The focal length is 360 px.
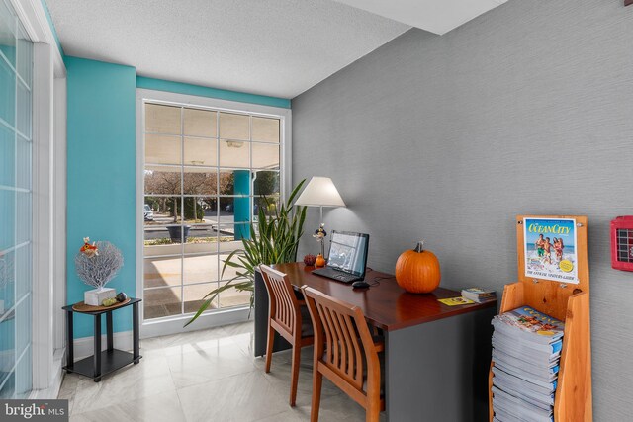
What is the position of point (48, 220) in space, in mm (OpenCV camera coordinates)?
(-1779, 66, 2369)

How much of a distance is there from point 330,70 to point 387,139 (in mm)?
1054

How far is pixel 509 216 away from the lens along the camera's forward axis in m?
1.94

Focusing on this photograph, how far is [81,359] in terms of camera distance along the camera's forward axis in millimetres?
3057

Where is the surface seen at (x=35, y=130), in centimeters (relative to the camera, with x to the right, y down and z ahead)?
(-185, -53, 234)

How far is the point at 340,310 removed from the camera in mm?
1750

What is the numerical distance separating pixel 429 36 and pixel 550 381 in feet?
7.00

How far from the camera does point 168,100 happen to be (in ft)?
11.8

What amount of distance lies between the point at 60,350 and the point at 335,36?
11.1 feet

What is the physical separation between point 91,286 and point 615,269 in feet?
11.8

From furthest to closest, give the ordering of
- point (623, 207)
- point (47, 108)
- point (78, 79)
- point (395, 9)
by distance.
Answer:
point (78, 79), point (47, 108), point (395, 9), point (623, 207)

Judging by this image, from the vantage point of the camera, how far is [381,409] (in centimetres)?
169

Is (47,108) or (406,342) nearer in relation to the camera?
(406,342)

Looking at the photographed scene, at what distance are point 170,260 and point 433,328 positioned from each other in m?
2.96

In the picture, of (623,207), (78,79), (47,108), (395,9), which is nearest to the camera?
(623,207)

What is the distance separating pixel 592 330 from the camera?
1625 mm

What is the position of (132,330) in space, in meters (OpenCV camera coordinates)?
(-1.72, 1.12, 3.33)

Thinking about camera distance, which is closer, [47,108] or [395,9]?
[395,9]

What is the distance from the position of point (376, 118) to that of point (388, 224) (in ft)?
2.87

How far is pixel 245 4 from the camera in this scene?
7.43ft

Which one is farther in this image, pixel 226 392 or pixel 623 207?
pixel 226 392

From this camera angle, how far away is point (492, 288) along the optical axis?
2.04 m

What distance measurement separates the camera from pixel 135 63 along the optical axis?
319 centimetres
